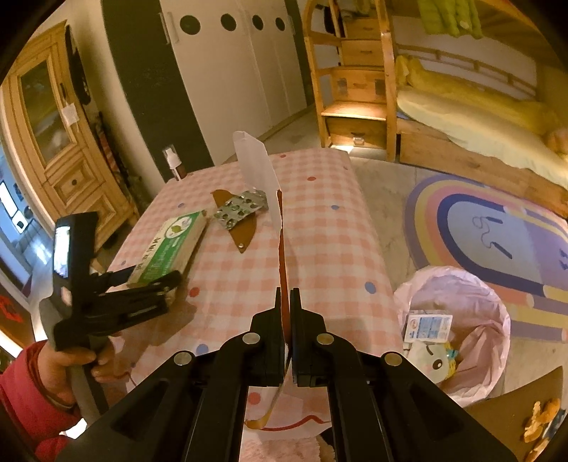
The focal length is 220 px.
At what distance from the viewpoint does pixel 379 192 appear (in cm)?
98.7

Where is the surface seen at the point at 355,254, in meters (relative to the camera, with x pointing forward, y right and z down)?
(0.247, 0.079, 0.015)

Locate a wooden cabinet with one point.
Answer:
(71, 142)

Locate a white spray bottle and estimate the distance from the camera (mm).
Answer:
[173,160], 458 mm

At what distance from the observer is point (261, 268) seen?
0.829 ft

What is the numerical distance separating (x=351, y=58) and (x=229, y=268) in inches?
77.23

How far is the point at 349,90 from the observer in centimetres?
124.9

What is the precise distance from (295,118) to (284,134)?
17.65 inches

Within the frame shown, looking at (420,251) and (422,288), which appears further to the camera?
(420,251)

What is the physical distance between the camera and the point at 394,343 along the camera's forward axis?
7.05 inches

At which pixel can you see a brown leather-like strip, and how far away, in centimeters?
(244, 235), 29.4 centimeters

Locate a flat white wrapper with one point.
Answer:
(258,174)

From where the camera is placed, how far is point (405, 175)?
1.05 meters

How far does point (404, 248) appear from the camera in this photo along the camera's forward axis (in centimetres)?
73.9

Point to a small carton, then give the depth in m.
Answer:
[427,325], 0.364 m

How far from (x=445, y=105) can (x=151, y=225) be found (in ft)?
5.09

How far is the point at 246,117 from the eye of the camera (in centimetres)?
149.7

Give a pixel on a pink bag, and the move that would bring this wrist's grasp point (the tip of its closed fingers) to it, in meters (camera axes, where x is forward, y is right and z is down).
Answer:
(422, 294), offset (0.257, 0.282, 0.074)

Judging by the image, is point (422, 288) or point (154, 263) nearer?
point (154, 263)

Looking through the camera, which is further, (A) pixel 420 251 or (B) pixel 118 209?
(B) pixel 118 209

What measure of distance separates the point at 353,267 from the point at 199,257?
0.666 feet

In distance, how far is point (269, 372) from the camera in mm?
66

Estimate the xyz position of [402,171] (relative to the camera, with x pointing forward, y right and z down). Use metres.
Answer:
(1.078, 0.655, -0.398)
